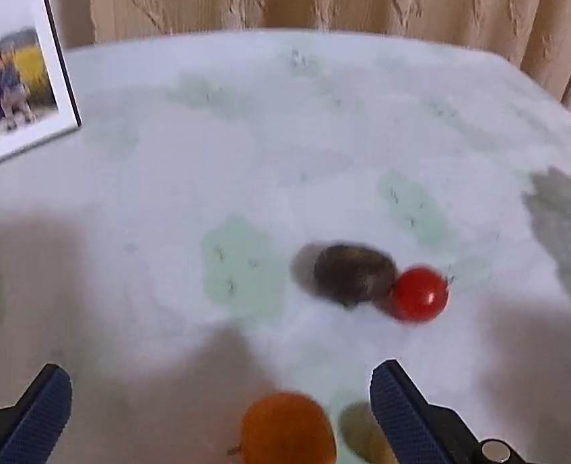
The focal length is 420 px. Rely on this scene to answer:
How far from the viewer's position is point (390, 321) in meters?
0.202

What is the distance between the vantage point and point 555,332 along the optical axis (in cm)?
20.7

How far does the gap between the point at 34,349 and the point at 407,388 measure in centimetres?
16.3

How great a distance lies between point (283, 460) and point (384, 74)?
1.263 feet

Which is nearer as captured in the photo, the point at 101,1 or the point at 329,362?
the point at 329,362

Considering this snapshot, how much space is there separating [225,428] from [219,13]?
0.540 meters

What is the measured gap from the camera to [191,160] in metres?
0.269

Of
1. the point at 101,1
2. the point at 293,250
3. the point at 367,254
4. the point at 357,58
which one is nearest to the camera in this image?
the point at 367,254

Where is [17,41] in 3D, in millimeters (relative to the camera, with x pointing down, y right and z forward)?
(-141, -184, 227)

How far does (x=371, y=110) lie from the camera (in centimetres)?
34.5

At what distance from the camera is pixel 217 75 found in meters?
0.356

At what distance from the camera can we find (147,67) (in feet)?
1.129

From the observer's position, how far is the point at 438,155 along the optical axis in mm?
313

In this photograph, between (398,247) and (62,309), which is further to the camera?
(398,247)

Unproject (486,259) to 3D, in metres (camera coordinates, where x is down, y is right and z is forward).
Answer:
(0.016, 0.129, 0.241)

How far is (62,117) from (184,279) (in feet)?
0.578

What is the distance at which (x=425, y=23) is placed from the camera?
769mm

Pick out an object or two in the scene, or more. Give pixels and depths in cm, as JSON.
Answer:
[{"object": "dark fruit", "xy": [353, 273], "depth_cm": 18.9}, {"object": "tomato", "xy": [419, 293], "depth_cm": 19.0}]
